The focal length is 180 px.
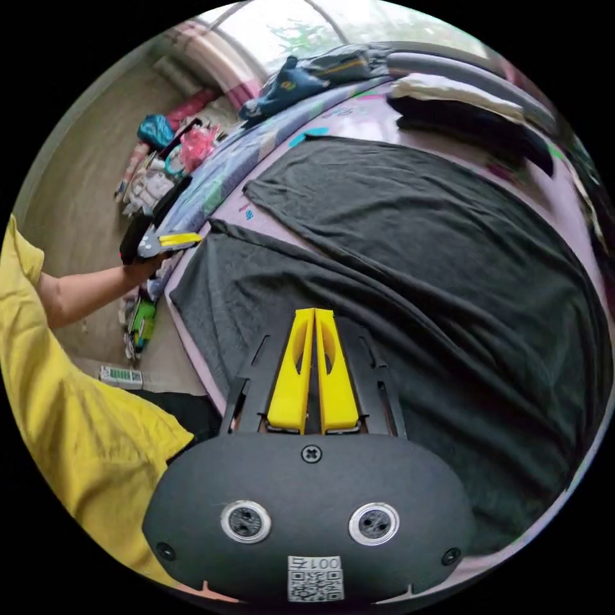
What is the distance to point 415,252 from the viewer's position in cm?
21.0

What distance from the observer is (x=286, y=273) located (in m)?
0.28

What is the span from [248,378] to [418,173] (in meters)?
0.40

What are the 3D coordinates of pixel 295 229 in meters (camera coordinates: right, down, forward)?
(-0.026, -0.154, 0.312)

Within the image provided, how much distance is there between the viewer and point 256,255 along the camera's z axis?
1.097ft

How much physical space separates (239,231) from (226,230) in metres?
0.06

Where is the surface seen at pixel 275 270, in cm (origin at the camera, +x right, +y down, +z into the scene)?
(-5.6, -7.2, 29.2)

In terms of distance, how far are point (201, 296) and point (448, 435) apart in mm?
526

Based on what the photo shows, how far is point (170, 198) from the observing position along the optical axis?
76.8cm

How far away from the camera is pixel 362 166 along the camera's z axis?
29.4 centimetres

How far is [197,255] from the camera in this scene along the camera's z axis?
1.546ft

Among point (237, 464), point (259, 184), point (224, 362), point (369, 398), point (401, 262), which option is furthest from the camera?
point (259, 184)

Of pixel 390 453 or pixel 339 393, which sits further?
pixel 339 393

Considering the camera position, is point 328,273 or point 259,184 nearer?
point 328,273

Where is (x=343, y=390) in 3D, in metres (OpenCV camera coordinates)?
(0.014, 0.032, 0.069)

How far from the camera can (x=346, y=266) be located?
239mm

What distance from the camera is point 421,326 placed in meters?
0.17

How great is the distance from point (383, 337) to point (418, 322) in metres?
0.04

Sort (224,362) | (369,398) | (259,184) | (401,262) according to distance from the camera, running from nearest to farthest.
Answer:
(369,398) < (401,262) < (224,362) < (259,184)

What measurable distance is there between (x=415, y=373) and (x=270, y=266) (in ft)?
0.89

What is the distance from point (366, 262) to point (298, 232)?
5.84 inches

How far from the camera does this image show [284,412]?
0.202ft

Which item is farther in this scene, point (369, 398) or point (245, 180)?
point (245, 180)
